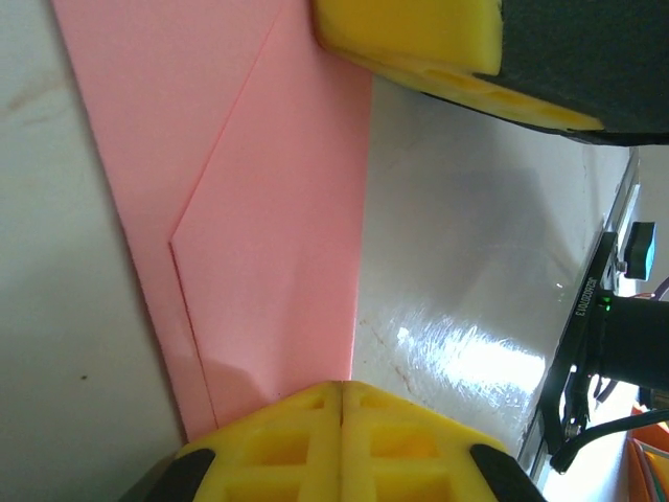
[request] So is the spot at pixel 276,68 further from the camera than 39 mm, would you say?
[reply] yes
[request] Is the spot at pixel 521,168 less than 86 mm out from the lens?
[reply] no
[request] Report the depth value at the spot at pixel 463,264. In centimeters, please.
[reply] It's about 15.0 cm away.
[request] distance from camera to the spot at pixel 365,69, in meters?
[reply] That's 0.101 m.
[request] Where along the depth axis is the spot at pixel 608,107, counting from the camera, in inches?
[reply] Its depth is about 2.6 in.
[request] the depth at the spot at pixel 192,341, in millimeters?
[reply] It's roughly 72 mm from the lens.
